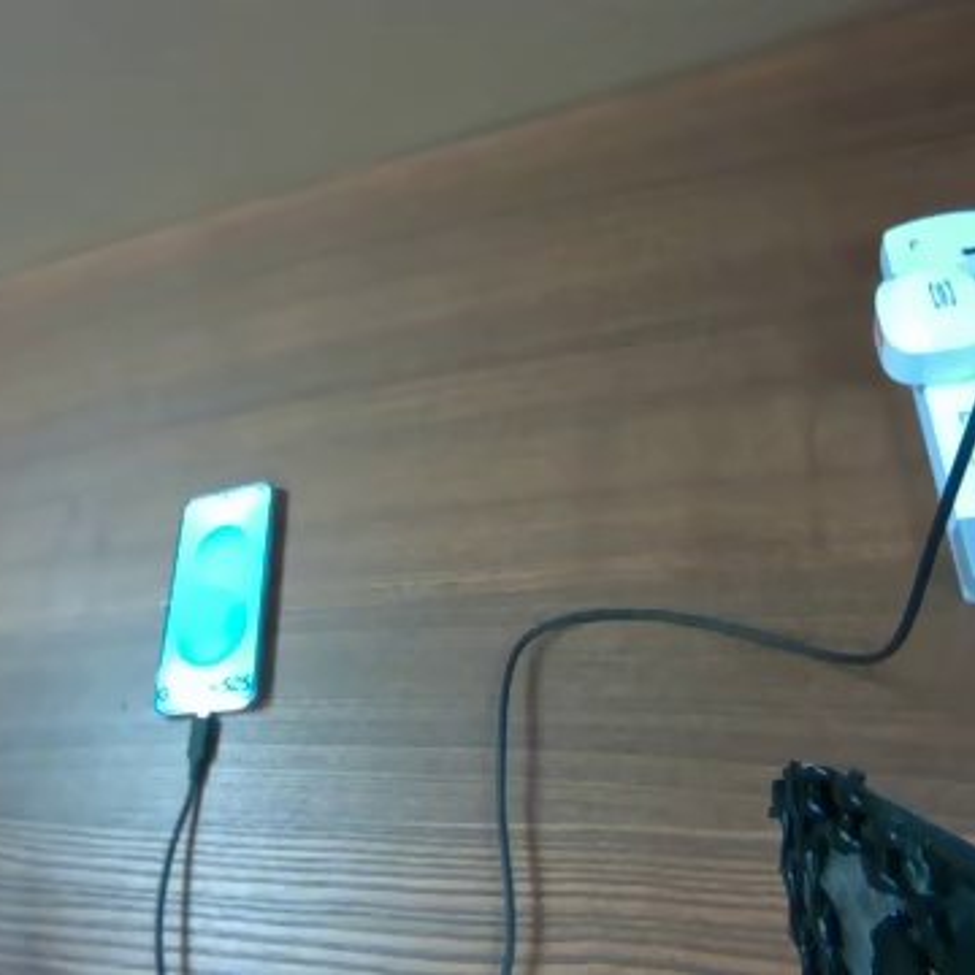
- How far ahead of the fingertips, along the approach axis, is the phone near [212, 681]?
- That'd be 334mm.
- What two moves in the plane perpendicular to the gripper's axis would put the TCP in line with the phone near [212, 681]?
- Move 87mm to the left and 236mm down.
